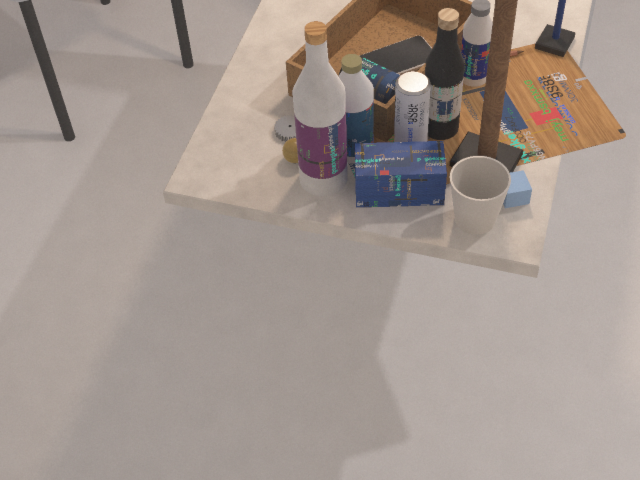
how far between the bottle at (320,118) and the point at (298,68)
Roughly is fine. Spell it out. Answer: twenty-four centimetres
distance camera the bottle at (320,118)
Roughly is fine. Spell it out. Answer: one hundred forty-five centimetres
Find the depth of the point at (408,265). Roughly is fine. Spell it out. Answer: two hundred twenty-five centimetres
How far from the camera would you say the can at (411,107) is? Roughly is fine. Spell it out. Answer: one hundred fifty-five centimetres
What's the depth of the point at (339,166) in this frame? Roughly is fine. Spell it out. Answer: one hundred fifty-five centimetres
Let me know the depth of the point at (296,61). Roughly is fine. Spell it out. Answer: one hundred sixty-eight centimetres
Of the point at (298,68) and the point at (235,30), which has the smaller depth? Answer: the point at (298,68)
